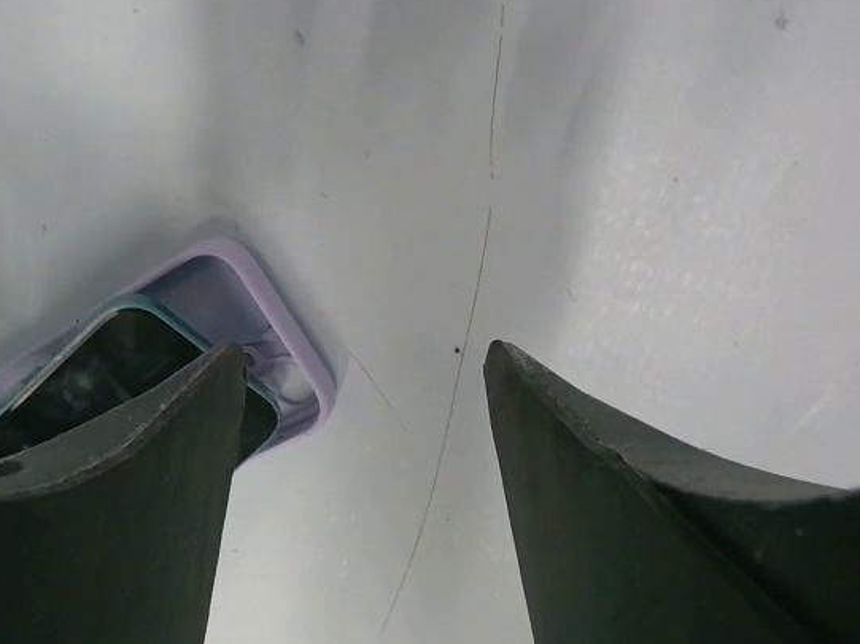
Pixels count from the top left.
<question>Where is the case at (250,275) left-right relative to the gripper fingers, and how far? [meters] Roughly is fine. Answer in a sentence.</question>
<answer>It's 0.04 m left.</answer>
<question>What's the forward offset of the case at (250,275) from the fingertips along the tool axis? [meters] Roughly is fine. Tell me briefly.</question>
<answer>Looks like 0.05 m.</answer>
